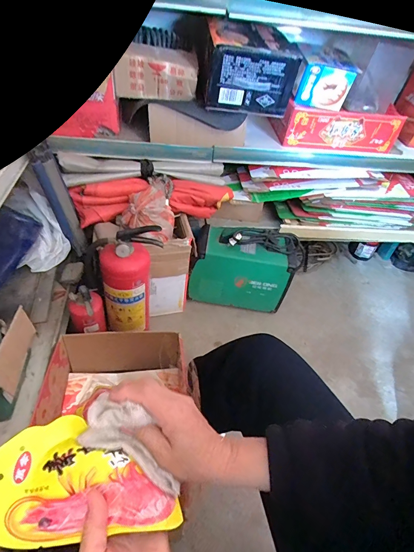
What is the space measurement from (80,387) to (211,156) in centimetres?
79.8

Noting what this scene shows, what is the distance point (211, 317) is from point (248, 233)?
0.340m

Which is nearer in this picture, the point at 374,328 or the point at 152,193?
the point at 152,193

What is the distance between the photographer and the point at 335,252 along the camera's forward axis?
4.880 ft

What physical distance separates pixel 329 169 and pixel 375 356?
0.680 meters

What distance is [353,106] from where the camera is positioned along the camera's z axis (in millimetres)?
1126

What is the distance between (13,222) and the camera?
0.787 metres

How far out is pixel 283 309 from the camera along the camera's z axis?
1183mm

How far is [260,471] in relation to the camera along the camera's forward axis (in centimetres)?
30.3

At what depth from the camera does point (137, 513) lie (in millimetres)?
276

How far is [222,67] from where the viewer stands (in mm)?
812

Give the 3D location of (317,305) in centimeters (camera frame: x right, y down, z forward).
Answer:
(44.1, 11.8, 123.6)

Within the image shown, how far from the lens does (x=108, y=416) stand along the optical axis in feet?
0.995

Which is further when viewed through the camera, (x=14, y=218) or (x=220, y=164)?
(x=220, y=164)

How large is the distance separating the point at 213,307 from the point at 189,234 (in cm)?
33.5

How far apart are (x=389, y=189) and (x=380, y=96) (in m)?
0.327

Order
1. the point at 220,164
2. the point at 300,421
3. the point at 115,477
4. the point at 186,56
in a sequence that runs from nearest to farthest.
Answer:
the point at 115,477 → the point at 300,421 → the point at 186,56 → the point at 220,164

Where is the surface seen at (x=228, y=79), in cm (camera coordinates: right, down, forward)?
(5.7, -52.8, 83.5)

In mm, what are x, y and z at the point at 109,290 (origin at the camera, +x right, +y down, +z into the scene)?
(-259, 39, 821)

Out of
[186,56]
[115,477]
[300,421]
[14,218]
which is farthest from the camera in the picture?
[186,56]

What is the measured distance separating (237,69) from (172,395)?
2.740 feet

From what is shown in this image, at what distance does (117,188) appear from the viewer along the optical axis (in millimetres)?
946

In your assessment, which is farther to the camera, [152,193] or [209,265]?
[209,265]
